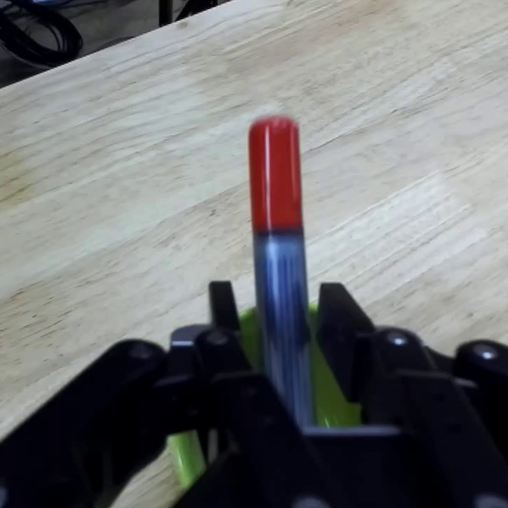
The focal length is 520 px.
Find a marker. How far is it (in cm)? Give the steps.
Location: (279, 252)
Edge pixels: (254, 273), (305, 270)
Apparent size = sqrt((305 - 254)^2 + (273 - 270)^2) = 51 px
Physical size: about 1.6 cm
Depth = focal length * physical size / apparent size = 520 * 1.6 / 51 = 16.3 cm
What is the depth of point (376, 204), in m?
0.319
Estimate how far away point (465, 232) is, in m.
0.314
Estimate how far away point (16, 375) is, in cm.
26.8
